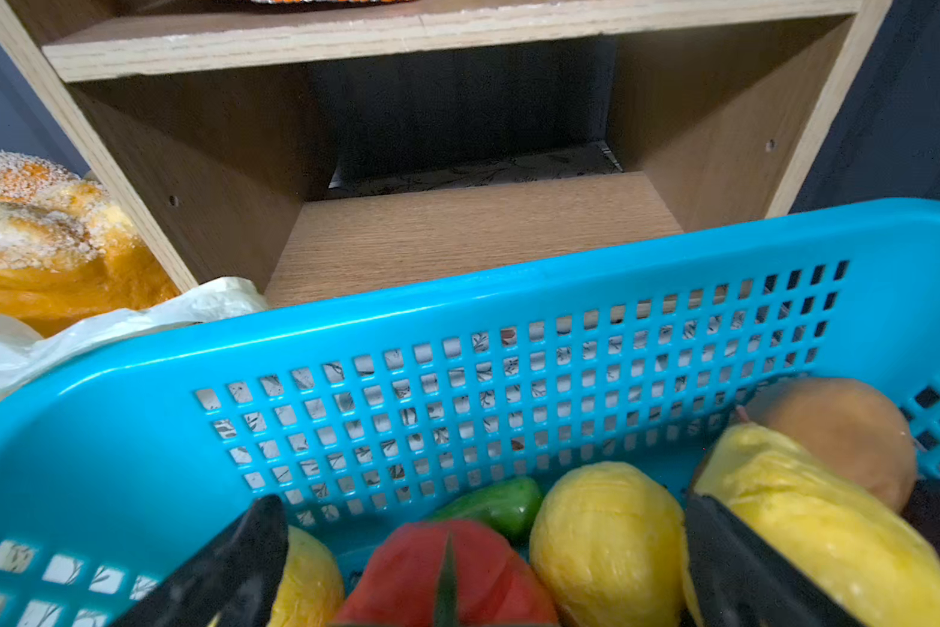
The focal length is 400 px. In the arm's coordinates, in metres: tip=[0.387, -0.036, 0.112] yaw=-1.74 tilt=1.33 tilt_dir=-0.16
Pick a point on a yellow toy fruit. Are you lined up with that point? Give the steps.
Yellow toy fruit: at (607, 534)
Spot straight below the gripper: (488, 568)
Error right in the image ≈ 0.038 m
Error up in the image ≈ 0.011 m
Image right, in the arm's axes = (cos(yaw), sin(yaw)) = (cos(-1.74), sin(-1.74)) = (-0.168, -0.986)
Image up, in the arm's axes = (-sin(yaw), cos(yaw)) = (0.986, -0.168)
Move = error right * image right + error up * image up = 0.038 * (-0.168, -0.986) + 0.011 * (0.986, -0.168) = (0.004, -0.039) m
New position = tip + move = (0.387, -0.036) + (0.004, -0.039) = (0.391, -0.075) m
Distance to move = sqrt(0.004^2 + (-0.039)^2) = 0.039 m
Lined up (within 0.02 m)? 0.039 >= 0.02, so no
